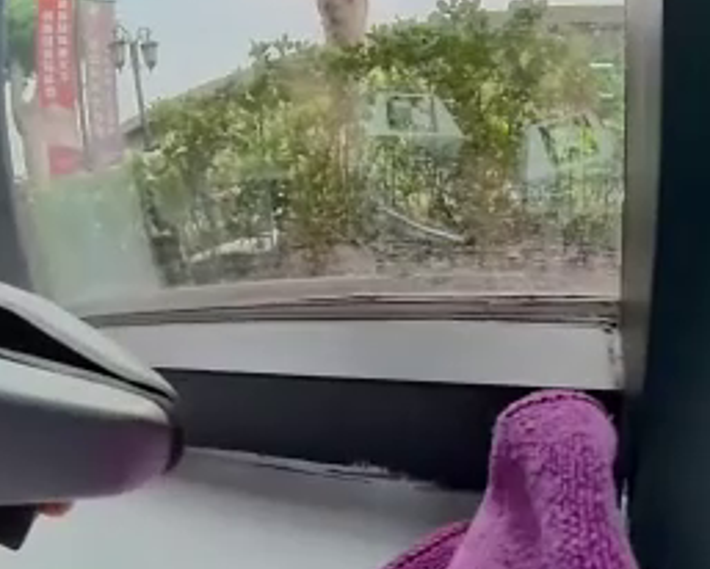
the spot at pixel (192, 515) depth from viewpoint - 19.5 cm
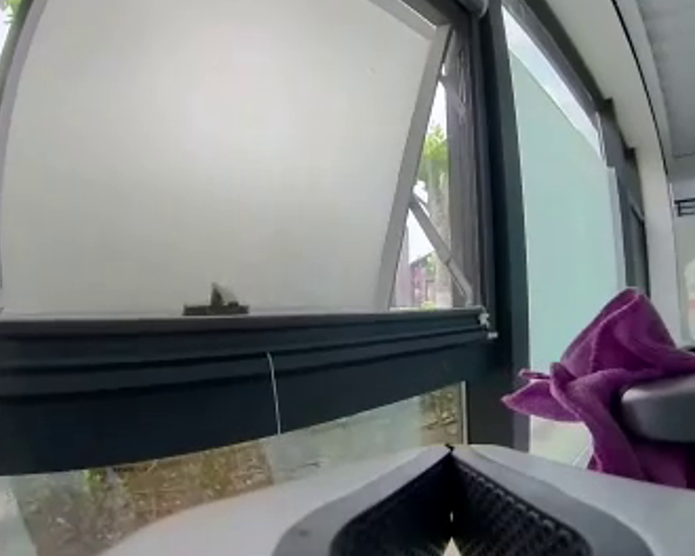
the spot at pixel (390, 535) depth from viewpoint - 7.1 cm
